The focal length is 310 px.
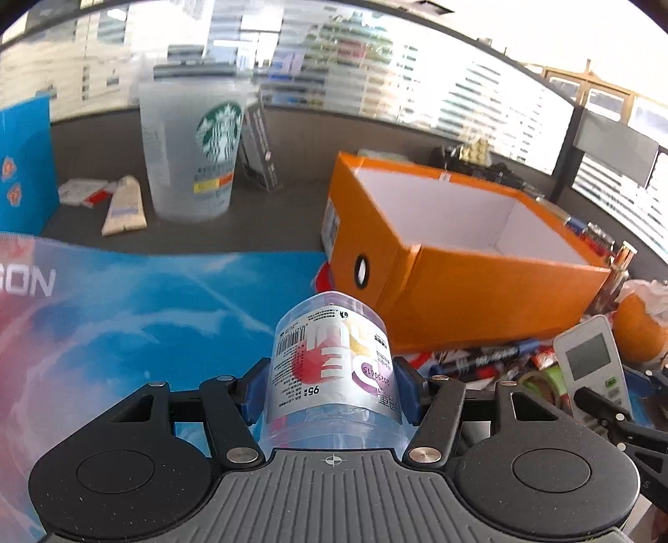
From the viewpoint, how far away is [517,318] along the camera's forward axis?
24.9 cm

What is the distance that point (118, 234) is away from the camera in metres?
0.306

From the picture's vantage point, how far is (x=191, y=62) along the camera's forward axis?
0.361 m

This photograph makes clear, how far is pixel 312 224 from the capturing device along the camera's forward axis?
0.397 m

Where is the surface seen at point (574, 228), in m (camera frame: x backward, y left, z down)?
(-0.499, -0.497, -0.125)

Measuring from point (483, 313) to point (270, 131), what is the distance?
42.8 centimetres

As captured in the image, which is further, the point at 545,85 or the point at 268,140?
the point at 545,85

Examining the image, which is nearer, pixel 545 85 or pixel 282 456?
pixel 282 456

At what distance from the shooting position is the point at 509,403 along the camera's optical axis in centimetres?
7.4

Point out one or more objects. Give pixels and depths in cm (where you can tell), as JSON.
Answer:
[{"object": "orange box", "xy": [459, 267], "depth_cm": 19.9}, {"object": "clear bottle", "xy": [334, 368]}]

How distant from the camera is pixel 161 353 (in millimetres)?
202

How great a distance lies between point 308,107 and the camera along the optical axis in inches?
17.89

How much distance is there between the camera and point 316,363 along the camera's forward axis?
0.109 metres

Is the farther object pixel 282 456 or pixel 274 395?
pixel 274 395

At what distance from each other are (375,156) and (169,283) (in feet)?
1.289

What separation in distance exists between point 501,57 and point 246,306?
64.0 centimetres

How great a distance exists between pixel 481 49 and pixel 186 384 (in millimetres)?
679

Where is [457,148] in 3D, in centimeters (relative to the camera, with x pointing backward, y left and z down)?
(-52.6, -23.7, -26.8)
